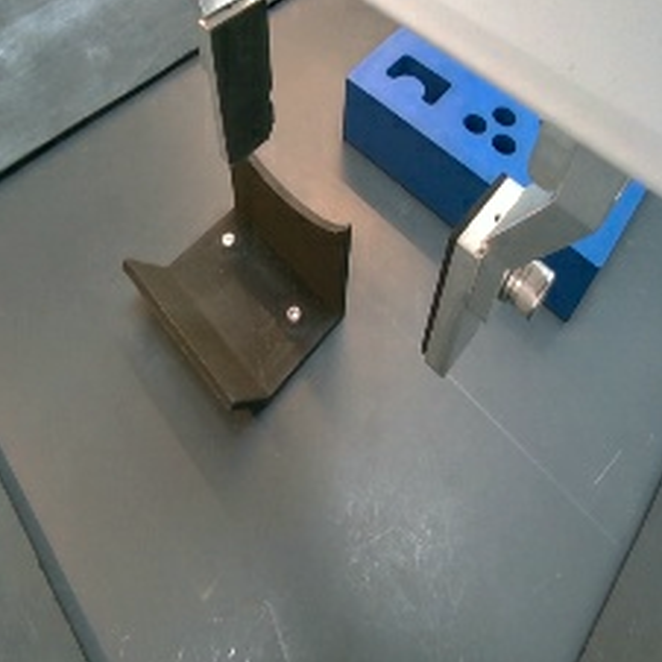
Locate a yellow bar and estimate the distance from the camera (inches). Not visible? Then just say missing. missing
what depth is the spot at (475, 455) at Roughly 12.0 in from the viewpoint.
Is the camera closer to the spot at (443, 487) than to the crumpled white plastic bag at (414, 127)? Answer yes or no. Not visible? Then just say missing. missing
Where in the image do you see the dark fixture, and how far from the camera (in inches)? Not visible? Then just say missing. (241, 300), 13.4 in
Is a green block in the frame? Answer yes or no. no
